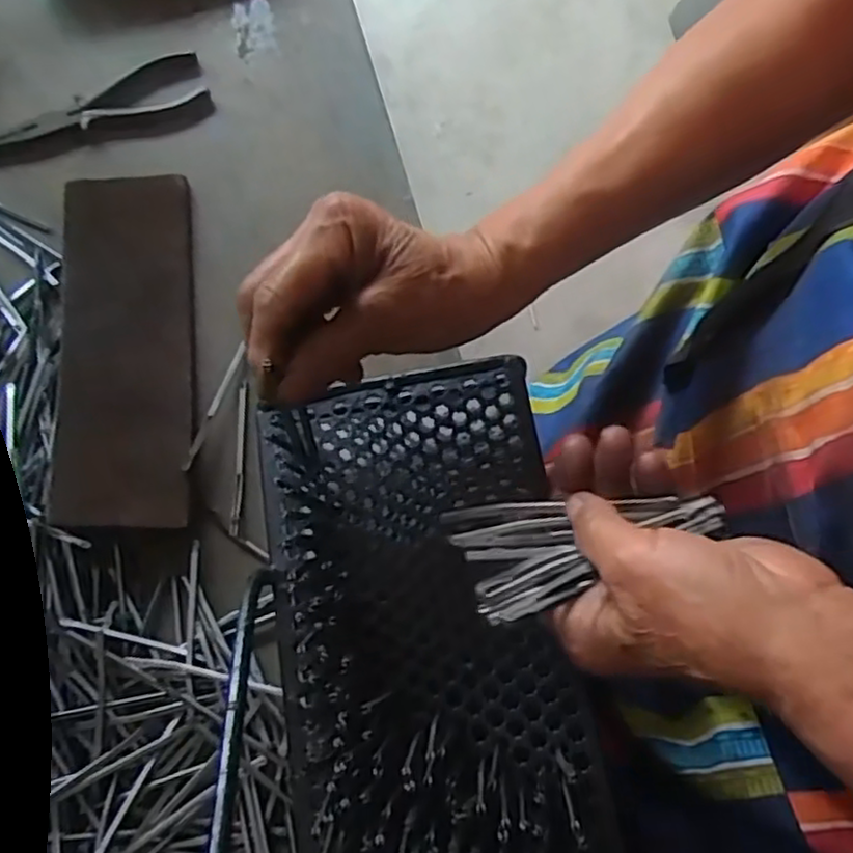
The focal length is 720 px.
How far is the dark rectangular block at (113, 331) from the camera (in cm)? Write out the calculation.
Edge pixels: (134, 177), (117, 528)
Actual size ≈ 23.5 cm
Size in pixels = √((134 - 117)² + (528 - 177)²) = 351 px
Depth = focal length · actual size / size in pixels = 720 · 23.5 / 351 = 48.2 cm
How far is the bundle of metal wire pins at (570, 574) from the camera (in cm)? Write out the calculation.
Edge pixels: (464, 558), (725, 516)
Actual size ≈ 11.6 cm
Size in pixels = √((725 - 464)² + (558 - 516)²) = 264 px
Depth = focal length · actual size / size in pixels = 720 · 11.6 / 264 = 31.6 cm
